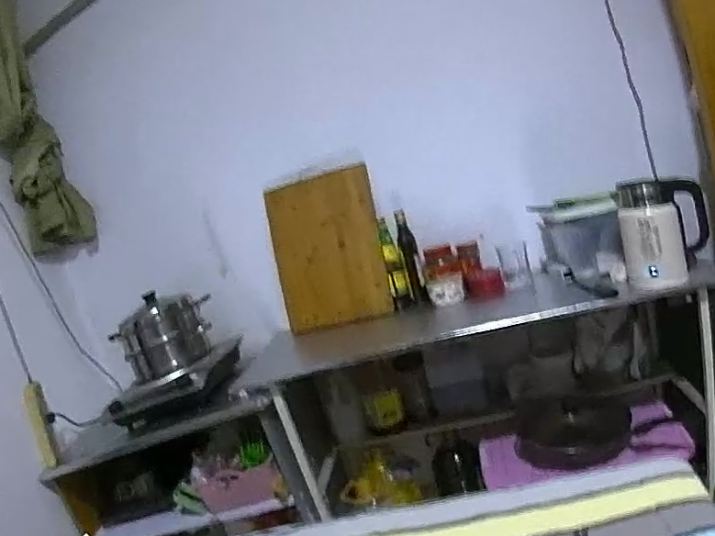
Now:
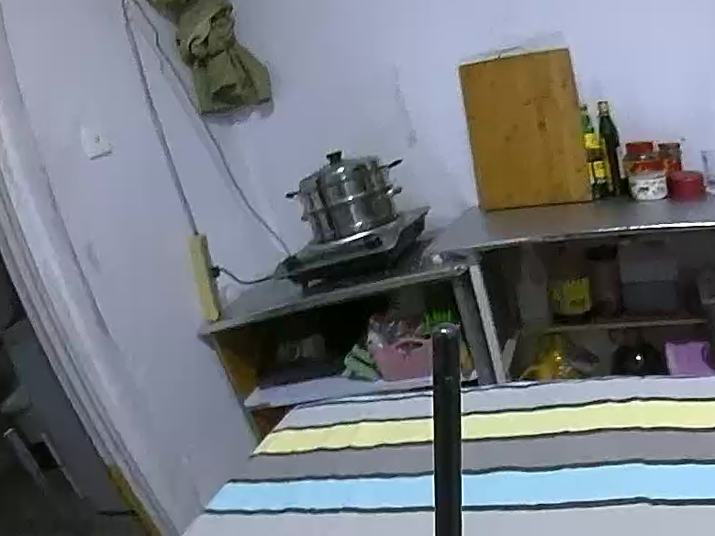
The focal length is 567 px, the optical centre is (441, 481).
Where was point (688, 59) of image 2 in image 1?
[482, 156]
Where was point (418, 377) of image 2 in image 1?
[240, 507]
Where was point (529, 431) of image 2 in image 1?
out of view
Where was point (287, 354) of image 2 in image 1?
[123, 493]
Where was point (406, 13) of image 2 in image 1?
[214, 142]
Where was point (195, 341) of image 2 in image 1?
[38, 487]
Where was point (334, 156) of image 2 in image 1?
[149, 297]
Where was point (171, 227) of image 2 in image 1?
[7, 376]
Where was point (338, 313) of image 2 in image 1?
[162, 452]
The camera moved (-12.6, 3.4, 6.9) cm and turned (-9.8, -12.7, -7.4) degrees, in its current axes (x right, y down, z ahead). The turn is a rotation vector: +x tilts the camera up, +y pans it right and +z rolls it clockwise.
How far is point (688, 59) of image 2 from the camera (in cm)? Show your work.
In image 1: (482, 156)
Lens distortion: too large to triangulate
Depth ≈ 107.0 cm
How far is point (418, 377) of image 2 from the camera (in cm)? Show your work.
In image 1: (240, 507)
Lens distortion: too large to triangulate
Depth ≈ 133.3 cm
